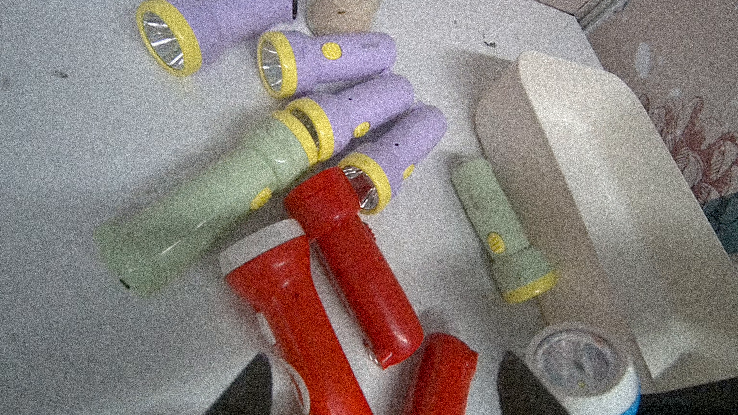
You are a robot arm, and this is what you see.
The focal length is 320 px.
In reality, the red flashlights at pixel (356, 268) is 3cm wide.
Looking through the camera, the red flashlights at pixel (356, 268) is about 20cm away.
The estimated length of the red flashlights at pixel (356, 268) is 12cm.
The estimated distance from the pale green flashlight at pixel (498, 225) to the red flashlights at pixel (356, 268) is 14cm.
